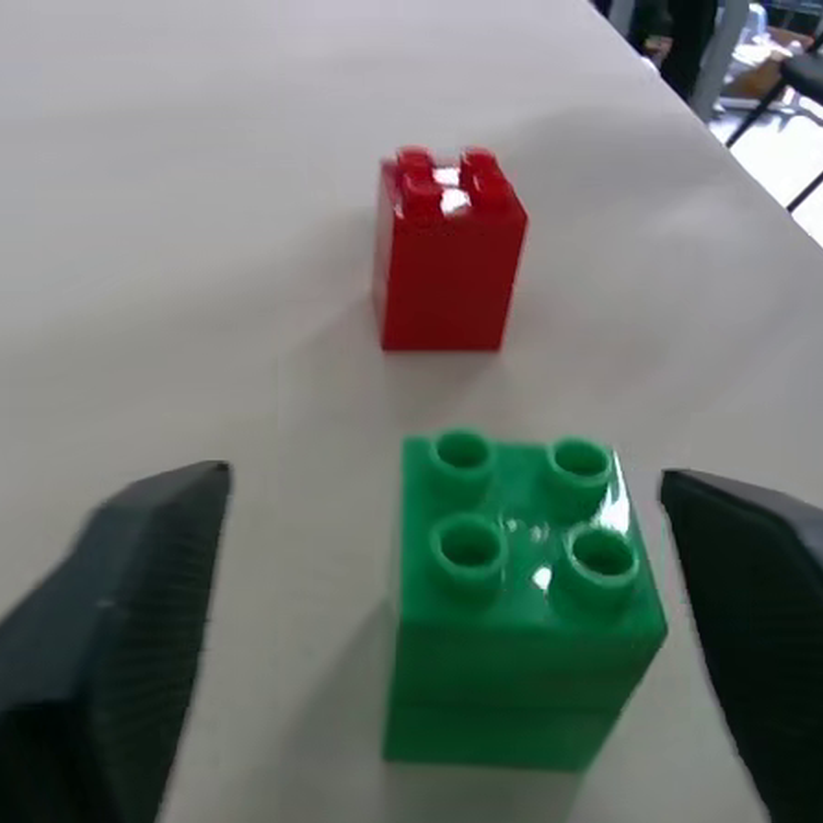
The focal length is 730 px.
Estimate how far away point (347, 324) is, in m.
0.19
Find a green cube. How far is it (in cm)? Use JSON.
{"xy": [525, 591], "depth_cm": 8.8}
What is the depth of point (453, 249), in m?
0.17
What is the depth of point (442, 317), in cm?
17.7
